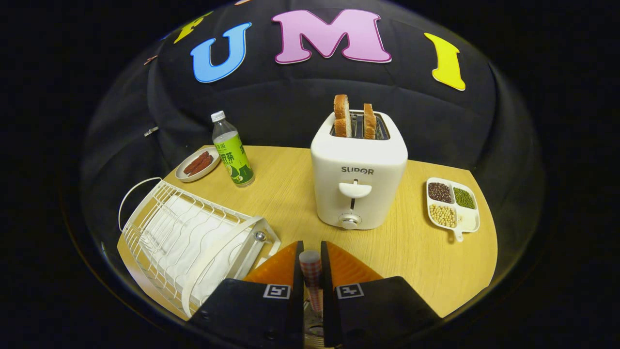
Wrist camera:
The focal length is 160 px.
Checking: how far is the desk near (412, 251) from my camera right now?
0.202 meters
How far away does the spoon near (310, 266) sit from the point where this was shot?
0.088 meters
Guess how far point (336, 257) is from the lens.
0.110 meters
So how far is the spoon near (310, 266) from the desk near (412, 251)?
0.215 meters
